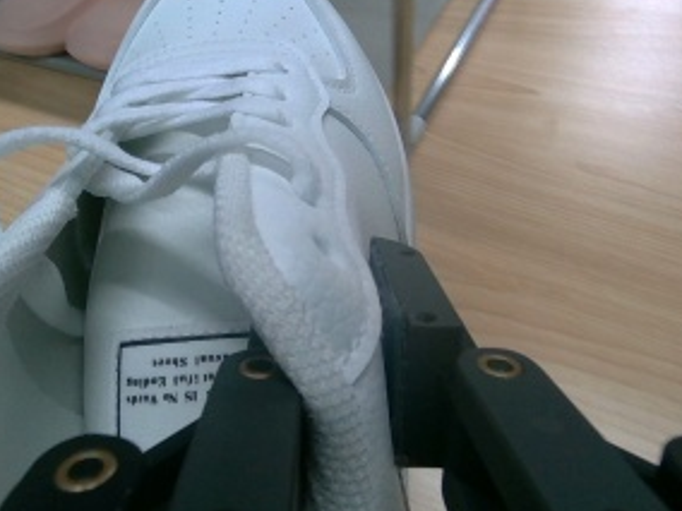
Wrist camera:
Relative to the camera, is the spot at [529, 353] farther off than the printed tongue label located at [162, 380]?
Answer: Yes.
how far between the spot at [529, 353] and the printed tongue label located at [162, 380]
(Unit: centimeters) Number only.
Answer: 17.9
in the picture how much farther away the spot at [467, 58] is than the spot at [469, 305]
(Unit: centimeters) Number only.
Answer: 10.6
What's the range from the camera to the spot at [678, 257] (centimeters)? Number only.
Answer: 25.3
